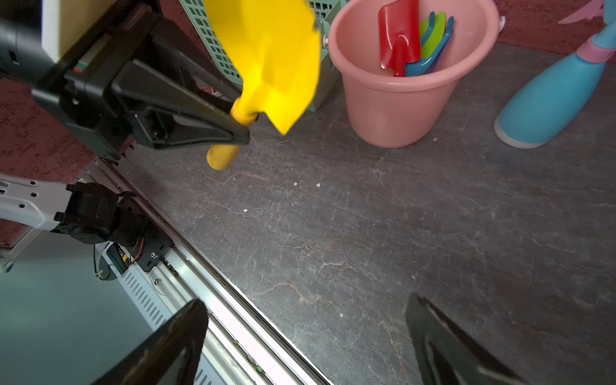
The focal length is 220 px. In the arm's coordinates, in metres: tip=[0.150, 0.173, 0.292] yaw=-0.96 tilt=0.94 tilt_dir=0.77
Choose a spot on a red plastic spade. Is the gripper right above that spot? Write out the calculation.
Red plastic spade: pixel (398, 15)
Spot straight below the gripper: (343, 306)
Offset right in the image ≈ 0.130 m
Offset up in the image ≈ 0.403 m
Image right, in the arm's axes = (cos(yaw), sin(yaw)) = (cos(-0.96), sin(-0.96)) = (0.574, -0.819)
Image up, in the arm's axes = (-sin(yaw), cos(yaw)) = (0.819, 0.574)
Move = offset right × image right + offset up × image up = 0.130 × (0.574, -0.819) + 0.403 × (0.819, 0.574) = (0.405, 0.125) m
New position = tip + move = (0.150, 0.173) + (0.405, 0.125) = (0.555, 0.298) m
Length of the move = √(0.405² + 0.125²) = 0.424 m
Lined up (within 0.02 m)? 0.424 ≥ 0.02, so no
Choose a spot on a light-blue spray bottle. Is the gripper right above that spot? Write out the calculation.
Light-blue spray bottle: pixel (546, 105)
Spot straight below the gripper: (343, 306)
Offset right in the image ≈ 0.316 m
Offset up in the image ≈ 0.247 m
Image right, in the arm's axes = (cos(yaw), sin(yaw)) = (cos(-0.96), sin(-0.96)) = (0.574, -0.819)
Image up, in the arm's axes = (-sin(yaw), cos(yaw)) = (0.819, 0.574)
Move = offset right × image right + offset up × image up = 0.316 × (0.574, -0.819) + 0.247 × (0.819, 0.574) = (0.384, -0.117) m
New position = tip + move = (0.150, 0.173) + (0.384, -0.117) = (0.534, 0.056) m
Length of the move = √(0.384² + (-0.117)²) = 0.401 m
Lined up (within 0.02 m)? 0.401 ≥ 0.02, so no
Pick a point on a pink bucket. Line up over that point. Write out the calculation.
Pink bucket: pixel (394, 107)
Spot straight below the gripper: (343, 306)
Offset right in the image ≈ 0.100 m
Offset up in the image ≈ 0.242 m
Image right, in the arm's axes = (cos(yaw), sin(yaw)) = (cos(-0.96), sin(-0.96)) = (0.574, -0.819)
Image up, in the arm's axes = (-sin(yaw), cos(yaw)) = (0.819, 0.574)
Move = offset right × image right + offset up × image up = 0.100 × (0.574, -0.819) + 0.242 × (0.819, 0.574) = (0.256, 0.057) m
New position = tip + move = (0.150, 0.173) + (0.256, 0.057) = (0.406, 0.230) m
Length of the move = √(0.256² + 0.057²) = 0.262 m
Lined up before the move (within 0.02 m)? 0.262 ≥ 0.02, so no
